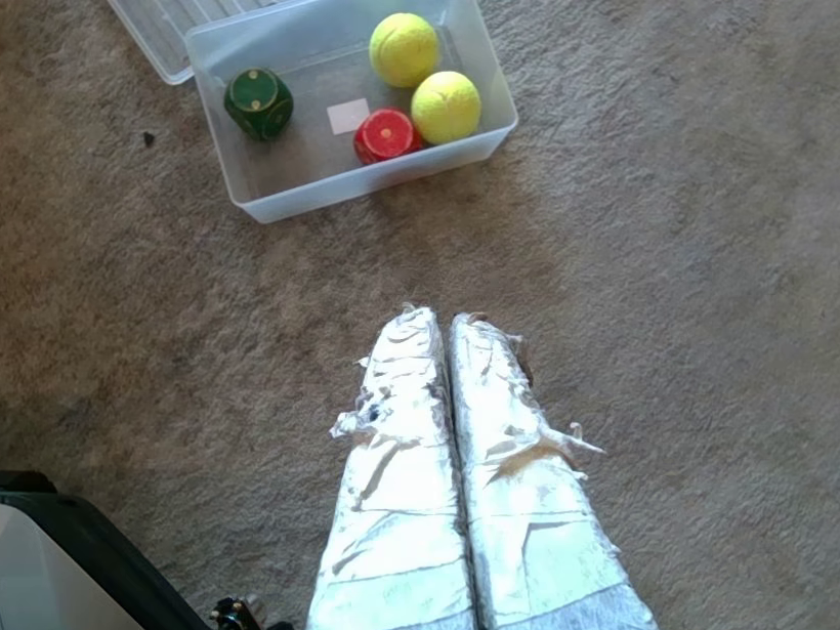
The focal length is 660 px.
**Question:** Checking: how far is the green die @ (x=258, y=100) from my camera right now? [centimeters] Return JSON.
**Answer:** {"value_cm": 60.6}

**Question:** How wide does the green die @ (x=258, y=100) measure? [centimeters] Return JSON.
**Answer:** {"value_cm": 6.1}

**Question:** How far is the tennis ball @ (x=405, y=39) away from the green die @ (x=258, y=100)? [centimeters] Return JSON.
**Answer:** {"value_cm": 15.0}

